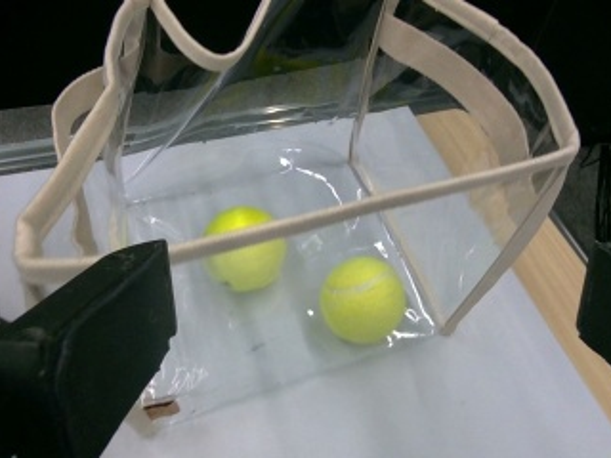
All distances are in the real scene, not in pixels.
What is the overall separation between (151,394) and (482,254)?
0.841 ft

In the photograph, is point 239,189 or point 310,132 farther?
point 310,132

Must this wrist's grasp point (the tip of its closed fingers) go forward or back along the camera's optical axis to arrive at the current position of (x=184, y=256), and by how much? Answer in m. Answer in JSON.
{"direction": "forward", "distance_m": 0.025}

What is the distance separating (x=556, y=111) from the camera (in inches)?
8.18

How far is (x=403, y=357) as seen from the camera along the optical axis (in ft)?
1.10

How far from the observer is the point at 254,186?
16.47 inches

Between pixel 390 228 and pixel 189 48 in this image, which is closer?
pixel 189 48

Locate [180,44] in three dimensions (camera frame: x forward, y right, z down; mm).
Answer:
(232, -68, -101)

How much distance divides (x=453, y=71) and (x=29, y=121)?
1.42 metres

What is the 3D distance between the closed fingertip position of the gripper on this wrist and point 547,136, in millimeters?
162

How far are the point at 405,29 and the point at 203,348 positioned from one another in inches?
11.04

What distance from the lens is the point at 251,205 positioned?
1.332 ft

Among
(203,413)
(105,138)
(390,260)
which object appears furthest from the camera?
(390,260)

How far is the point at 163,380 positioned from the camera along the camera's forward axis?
31.8 cm

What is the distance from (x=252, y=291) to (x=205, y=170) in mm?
141

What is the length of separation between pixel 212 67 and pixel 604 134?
1.62m

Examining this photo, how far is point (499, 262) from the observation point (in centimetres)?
25.4

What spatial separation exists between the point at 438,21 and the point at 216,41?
1000mm

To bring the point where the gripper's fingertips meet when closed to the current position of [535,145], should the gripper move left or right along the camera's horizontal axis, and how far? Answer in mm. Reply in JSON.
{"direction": "right", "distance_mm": 115}

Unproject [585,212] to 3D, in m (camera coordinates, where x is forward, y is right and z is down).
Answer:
(1.255, 0.896, -0.052)

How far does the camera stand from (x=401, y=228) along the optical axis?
40.0cm

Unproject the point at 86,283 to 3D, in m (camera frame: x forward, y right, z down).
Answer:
(0.071, -0.036, 0.009)

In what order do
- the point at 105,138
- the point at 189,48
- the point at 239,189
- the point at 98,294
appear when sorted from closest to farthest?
the point at 98,294, the point at 105,138, the point at 189,48, the point at 239,189

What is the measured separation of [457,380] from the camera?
326mm

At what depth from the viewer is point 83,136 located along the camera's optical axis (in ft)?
0.53

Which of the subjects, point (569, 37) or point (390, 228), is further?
point (569, 37)

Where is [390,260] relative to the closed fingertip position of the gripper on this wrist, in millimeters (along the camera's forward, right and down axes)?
(272, 62, 23)
